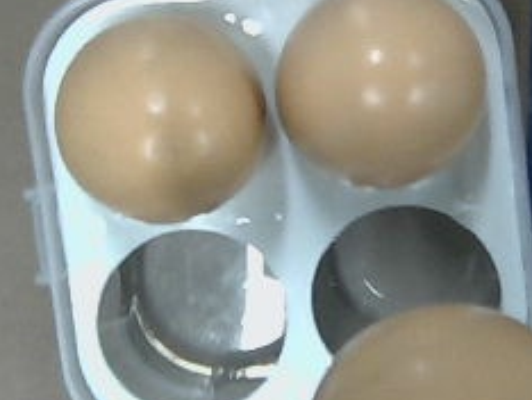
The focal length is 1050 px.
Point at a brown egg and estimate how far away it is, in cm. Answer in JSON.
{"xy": [158, 107], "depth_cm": 19.5}
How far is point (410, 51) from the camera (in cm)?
19.5
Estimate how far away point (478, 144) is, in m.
0.219
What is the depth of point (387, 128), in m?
0.195
